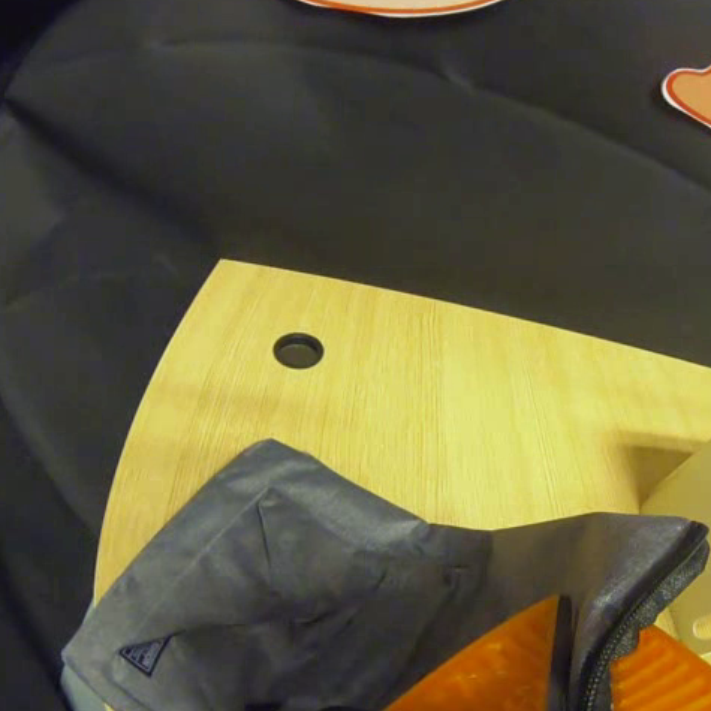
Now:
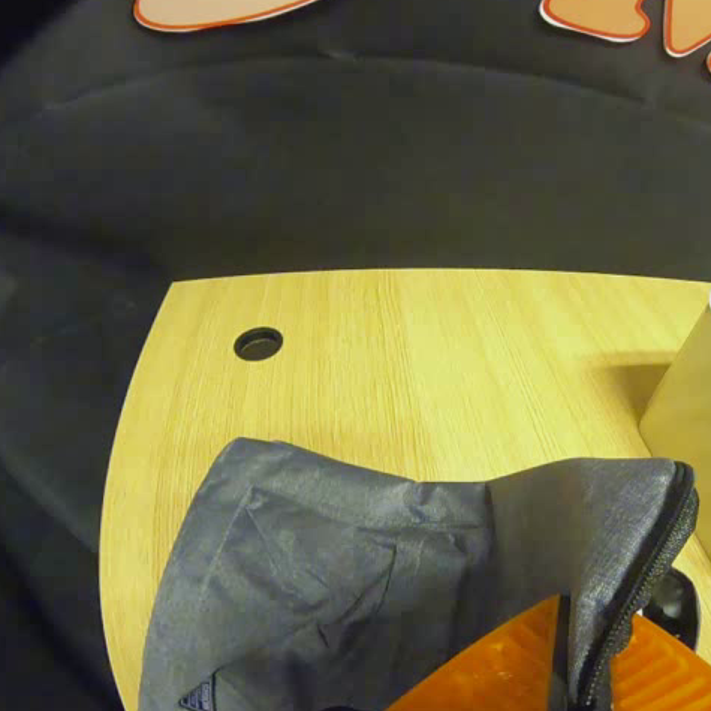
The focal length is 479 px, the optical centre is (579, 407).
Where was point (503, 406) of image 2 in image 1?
[520, 464]
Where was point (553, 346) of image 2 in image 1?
[576, 413]
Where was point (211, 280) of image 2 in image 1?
[260, 267]
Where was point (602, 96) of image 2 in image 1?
[689, 185]
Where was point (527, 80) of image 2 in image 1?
[627, 154]
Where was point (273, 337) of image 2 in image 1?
[313, 346]
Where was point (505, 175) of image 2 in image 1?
[575, 240]
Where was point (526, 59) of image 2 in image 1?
[631, 131]
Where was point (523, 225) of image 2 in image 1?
[576, 289]
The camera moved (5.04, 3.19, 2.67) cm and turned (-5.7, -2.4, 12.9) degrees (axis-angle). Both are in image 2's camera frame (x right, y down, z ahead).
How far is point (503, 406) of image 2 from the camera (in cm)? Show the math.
In image 1: (520, 464)
Lens distortion: too large to triangulate
Depth ≈ 51.2 cm
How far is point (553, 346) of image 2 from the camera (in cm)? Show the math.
In image 1: (576, 413)
Lens distortion: too large to triangulate
Depth ≈ 60.3 cm
